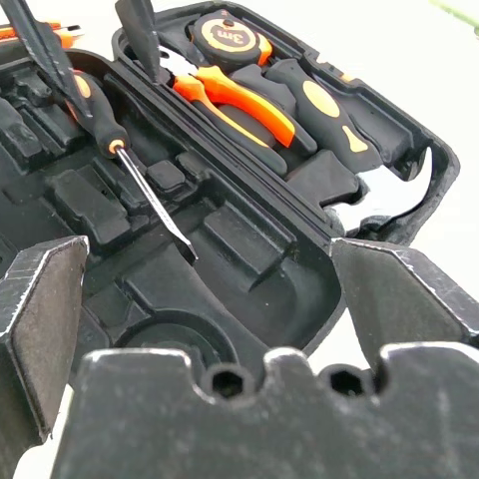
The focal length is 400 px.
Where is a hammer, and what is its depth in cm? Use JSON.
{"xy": [389, 197], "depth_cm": 24.4}
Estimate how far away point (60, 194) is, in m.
0.209
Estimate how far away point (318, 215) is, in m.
0.219
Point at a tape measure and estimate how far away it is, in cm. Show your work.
Pixel: (227, 42)
Endpoints: (196, 22), (260, 65)
Apparent size = sqrt((260 - 196)^2 + (65 - 22)^2) = 77 px
Actual size ≈ 6.3 cm
Depth = focal length * actual size / apparent size = 400 * 6.3 / 77 = 32.7 cm
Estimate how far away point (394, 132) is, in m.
0.283
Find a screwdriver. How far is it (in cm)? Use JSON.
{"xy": [90, 107], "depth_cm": 23.4}
